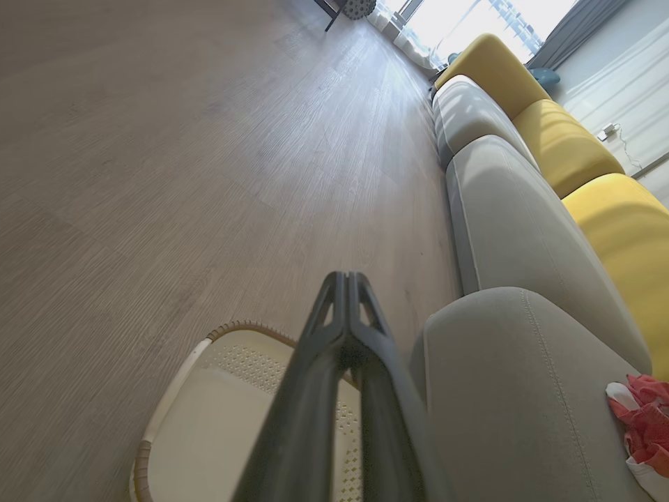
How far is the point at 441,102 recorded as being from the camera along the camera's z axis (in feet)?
7.51

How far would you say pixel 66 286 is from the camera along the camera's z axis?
0.48m

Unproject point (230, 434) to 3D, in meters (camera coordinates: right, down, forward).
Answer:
(-0.134, 0.236, 0.452)

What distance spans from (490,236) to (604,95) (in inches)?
89.00

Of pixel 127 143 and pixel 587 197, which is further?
pixel 587 197

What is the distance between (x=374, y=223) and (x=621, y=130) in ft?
6.95

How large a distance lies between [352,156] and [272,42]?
63.7cm

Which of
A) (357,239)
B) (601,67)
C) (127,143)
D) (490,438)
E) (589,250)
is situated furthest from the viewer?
(601,67)

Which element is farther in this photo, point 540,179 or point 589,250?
point 540,179

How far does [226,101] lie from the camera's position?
963mm

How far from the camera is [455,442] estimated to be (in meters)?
0.52

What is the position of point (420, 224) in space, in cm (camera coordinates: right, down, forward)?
(32.4, -9.9, 127.3)

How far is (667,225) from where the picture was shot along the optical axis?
1239 millimetres

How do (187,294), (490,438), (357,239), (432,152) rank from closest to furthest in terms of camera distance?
1. (490,438)
2. (187,294)
3. (357,239)
4. (432,152)

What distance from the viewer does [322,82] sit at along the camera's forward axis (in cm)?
149.1

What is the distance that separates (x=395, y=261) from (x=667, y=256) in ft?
3.45

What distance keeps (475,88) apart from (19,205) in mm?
2408

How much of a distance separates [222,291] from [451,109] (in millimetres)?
1936

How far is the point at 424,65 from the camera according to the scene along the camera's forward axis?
10.683 ft

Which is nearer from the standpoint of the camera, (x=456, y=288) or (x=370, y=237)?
(x=370, y=237)

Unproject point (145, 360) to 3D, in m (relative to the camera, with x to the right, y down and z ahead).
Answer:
(-0.262, 0.152, 0.489)

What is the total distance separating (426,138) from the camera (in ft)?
6.67

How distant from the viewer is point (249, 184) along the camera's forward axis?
2.713ft
